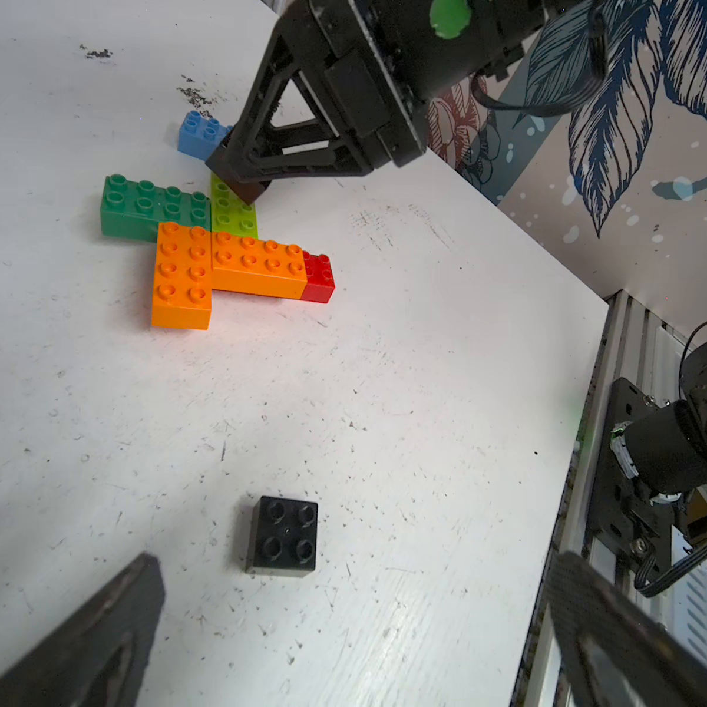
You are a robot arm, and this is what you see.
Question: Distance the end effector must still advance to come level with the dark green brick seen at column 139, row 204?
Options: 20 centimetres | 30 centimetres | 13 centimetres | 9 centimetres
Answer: 20 centimetres

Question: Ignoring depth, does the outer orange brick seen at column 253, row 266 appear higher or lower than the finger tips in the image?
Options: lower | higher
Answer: higher

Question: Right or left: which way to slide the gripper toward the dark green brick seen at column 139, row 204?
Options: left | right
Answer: left

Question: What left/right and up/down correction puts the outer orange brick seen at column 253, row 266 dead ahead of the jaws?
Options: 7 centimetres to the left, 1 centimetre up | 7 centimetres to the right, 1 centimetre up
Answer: 7 centimetres to the left, 1 centimetre up

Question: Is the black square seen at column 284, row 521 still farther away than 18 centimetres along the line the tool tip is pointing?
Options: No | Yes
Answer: No

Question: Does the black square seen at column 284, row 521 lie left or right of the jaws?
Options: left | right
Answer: left

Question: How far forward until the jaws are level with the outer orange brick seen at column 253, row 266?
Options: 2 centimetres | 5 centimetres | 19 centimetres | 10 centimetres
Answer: 19 centimetres

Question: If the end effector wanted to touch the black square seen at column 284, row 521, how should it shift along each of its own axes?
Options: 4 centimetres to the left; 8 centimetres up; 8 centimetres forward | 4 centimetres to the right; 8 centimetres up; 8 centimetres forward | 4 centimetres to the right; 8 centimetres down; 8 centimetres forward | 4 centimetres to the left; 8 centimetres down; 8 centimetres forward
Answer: 4 centimetres to the left; 8 centimetres down; 8 centimetres forward

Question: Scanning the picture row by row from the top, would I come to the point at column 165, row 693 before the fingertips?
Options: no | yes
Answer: no

